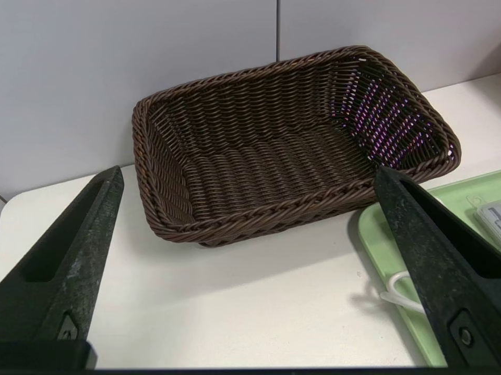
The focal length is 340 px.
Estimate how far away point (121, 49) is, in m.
0.347
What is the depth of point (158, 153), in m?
0.376
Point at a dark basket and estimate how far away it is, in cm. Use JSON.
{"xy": [254, 213], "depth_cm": 28.7}
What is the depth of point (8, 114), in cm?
37.5
